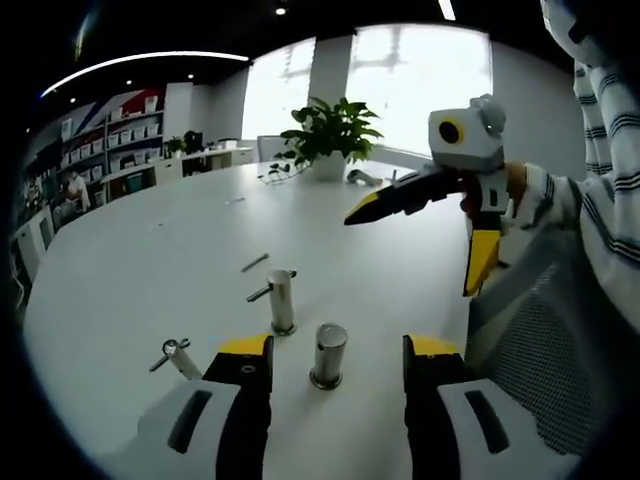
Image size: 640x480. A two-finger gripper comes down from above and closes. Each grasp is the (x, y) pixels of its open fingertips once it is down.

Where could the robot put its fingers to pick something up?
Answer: [[261, 299], [302, 307]]

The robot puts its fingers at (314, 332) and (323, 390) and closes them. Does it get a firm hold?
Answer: Yes

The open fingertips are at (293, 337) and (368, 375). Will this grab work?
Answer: Yes

